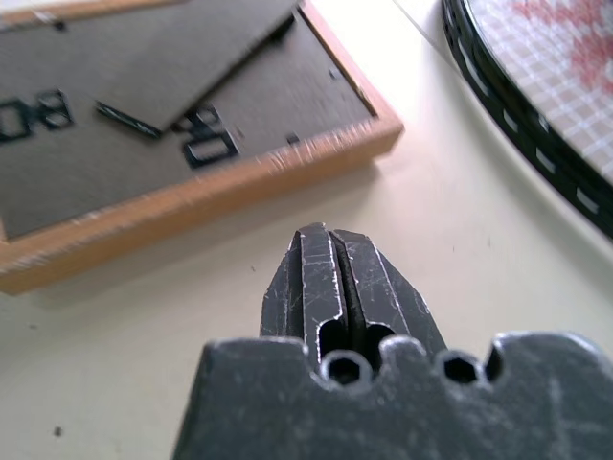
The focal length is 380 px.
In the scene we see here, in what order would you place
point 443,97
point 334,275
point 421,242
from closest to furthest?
point 334,275 → point 421,242 → point 443,97

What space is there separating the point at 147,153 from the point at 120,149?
0.011 m

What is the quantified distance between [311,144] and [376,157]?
4.1cm

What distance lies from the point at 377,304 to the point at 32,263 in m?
0.126

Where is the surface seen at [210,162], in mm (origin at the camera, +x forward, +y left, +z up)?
(161, 39, 29)

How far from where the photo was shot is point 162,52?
0.187m

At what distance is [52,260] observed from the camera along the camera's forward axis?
135mm

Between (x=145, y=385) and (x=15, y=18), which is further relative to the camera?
(x=15, y=18)

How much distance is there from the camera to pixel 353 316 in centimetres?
6.6

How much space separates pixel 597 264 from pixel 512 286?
2.08 inches

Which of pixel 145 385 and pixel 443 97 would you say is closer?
pixel 145 385

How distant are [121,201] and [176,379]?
7.1 cm

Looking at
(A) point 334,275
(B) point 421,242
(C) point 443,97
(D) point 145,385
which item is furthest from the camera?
(C) point 443,97

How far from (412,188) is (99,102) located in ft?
0.502

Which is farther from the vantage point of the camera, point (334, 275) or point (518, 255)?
point (518, 255)

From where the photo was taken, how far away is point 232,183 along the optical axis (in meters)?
0.158

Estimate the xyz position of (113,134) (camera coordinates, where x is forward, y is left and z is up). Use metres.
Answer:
(0.161, 0.081, 0.041)

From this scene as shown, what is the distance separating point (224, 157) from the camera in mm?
163

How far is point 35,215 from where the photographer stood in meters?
0.139

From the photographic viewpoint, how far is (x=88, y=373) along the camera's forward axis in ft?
0.429

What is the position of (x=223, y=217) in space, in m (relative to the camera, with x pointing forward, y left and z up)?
(0.168, 0.034, 0.006)

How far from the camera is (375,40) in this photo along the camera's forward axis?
0.807ft

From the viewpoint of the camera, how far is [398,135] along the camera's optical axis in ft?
0.624
